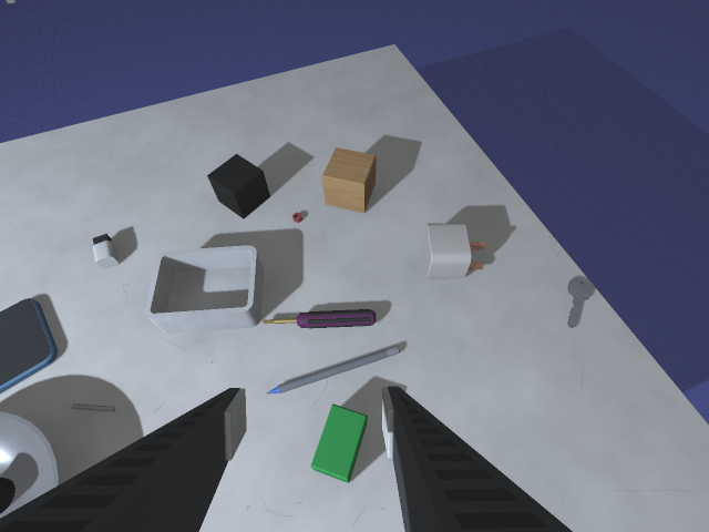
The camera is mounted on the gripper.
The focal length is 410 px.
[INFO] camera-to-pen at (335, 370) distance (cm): 34.0
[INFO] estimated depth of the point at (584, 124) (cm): 158.7
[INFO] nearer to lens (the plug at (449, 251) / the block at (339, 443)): block
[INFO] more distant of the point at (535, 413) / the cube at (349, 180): cube at (349, 180)
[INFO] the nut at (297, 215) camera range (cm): 43.5
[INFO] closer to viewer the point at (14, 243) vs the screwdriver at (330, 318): screwdriver at (330, 318)
